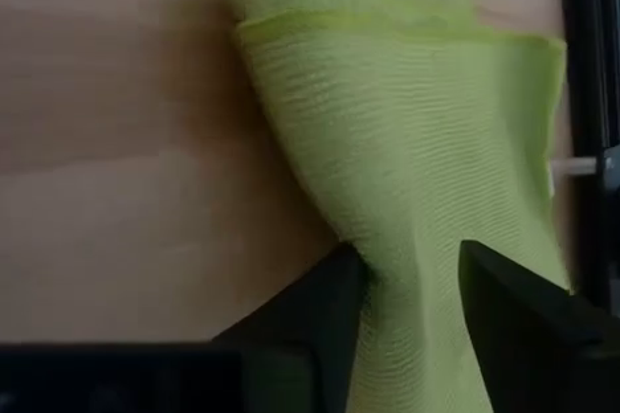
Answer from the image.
How far are you from the lime green towel at x=411, y=264? Measure from the fingertips. Reply in plain English.
=> Straight-line range from the fingertips to the lime green towel at x=411, y=264: 0.003 metres.
